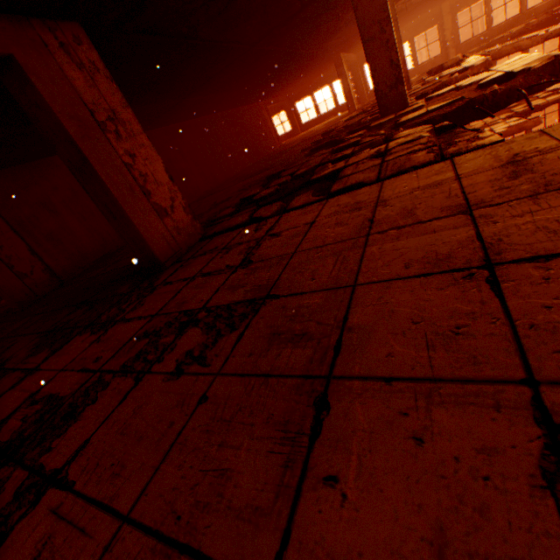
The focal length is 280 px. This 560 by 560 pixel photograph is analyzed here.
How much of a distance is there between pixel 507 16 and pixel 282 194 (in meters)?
33.5

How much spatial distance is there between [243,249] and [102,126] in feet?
7.15

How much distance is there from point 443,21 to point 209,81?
15834mm

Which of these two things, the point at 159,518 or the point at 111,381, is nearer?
the point at 159,518

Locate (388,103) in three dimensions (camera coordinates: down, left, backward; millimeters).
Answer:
(-3886, -2382, -6172)

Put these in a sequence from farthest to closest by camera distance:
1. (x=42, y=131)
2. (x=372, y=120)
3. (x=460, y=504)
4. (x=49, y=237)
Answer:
(x=372, y=120) → (x=49, y=237) → (x=42, y=131) → (x=460, y=504)

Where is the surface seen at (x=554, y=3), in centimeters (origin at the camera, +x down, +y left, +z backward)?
(-1355, -1342, -1370)

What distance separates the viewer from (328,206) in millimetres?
2707

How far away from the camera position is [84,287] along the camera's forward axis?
16.4 ft

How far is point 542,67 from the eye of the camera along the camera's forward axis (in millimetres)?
3867

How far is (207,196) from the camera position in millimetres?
9961

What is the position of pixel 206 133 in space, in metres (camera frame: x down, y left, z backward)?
(-6.34, 3.16, -12.12)

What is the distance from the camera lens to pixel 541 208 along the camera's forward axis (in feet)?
4.20

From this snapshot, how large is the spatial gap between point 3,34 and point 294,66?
450 inches

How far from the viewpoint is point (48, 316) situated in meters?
4.21

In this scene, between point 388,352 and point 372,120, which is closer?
point 388,352

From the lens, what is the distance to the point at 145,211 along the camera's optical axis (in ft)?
11.1

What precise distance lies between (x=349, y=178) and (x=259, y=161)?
12.2 m

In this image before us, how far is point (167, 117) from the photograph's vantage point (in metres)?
9.02

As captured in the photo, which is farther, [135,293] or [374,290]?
[135,293]

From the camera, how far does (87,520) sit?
0.94 m

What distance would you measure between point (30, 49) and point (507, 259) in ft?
13.7

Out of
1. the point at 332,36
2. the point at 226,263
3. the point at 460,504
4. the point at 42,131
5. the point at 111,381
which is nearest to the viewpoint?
the point at 460,504
